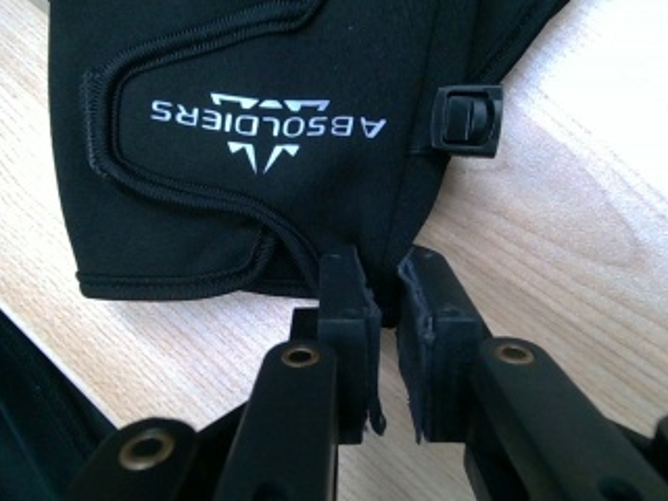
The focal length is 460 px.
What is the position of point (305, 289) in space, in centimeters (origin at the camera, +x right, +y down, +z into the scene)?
(-0.6, 0.8, 9.3)

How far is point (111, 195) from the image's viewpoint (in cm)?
9.2

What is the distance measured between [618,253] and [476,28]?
0.06 meters

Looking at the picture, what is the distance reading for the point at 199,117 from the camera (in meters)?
0.10

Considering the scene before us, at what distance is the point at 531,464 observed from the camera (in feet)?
0.16

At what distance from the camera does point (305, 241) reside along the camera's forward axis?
0.09m

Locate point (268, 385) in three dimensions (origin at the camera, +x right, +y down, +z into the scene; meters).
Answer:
(-0.009, 0.018, 0.062)

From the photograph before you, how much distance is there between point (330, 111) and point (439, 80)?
2.2 centimetres

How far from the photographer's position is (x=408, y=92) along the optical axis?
9.2cm

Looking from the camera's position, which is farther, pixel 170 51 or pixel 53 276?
pixel 53 276

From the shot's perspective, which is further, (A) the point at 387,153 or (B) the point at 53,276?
(B) the point at 53,276

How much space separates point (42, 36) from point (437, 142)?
0.12m

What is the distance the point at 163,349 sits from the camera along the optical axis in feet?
0.40

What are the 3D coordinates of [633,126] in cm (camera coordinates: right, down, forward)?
(6.8, -2.8, 10.2)

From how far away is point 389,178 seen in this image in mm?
82

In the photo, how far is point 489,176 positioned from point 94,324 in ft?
0.37

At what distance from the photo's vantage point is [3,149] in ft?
0.45

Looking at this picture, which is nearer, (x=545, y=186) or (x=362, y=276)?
(x=362, y=276)

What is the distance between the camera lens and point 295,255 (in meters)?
0.09

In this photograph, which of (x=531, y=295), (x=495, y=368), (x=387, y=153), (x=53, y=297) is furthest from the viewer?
(x=53, y=297)

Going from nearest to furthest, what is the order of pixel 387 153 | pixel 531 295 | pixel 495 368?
pixel 495 368 → pixel 387 153 → pixel 531 295

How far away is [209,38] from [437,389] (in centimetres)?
8.3

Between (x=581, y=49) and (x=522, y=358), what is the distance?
80mm
